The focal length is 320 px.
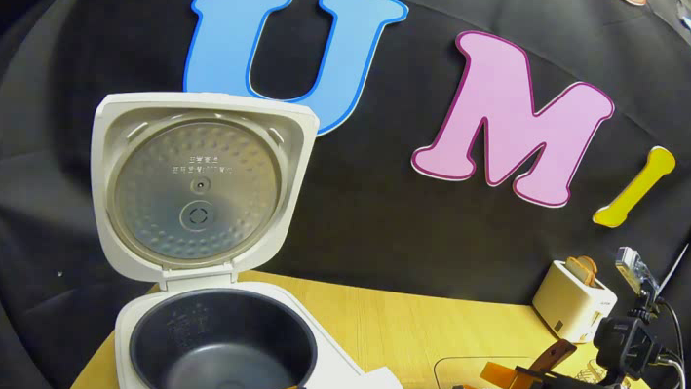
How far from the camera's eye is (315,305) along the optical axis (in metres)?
0.594

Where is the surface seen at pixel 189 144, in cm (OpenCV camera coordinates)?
(-15.8, -6.4, 28.9)

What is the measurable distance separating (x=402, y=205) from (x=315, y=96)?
0.266 meters

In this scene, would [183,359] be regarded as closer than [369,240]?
Yes

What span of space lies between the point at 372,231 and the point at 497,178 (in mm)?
263

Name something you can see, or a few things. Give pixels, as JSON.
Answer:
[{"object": "spoon", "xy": [554, 355]}]

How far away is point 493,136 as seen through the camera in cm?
48.9

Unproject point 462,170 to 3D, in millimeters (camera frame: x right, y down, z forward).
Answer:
(202, -54, 521)

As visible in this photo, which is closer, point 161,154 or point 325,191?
point 161,154

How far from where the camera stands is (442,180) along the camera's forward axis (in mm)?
535

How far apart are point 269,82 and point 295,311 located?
0.377 m

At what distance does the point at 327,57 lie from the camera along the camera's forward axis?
0.435 metres

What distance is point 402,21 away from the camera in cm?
40.9

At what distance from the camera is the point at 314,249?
0.614 meters

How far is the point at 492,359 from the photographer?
0.486 meters

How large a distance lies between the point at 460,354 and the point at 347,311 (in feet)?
0.825

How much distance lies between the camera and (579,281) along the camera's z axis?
0.570 m

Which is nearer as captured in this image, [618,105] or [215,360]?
[215,360]
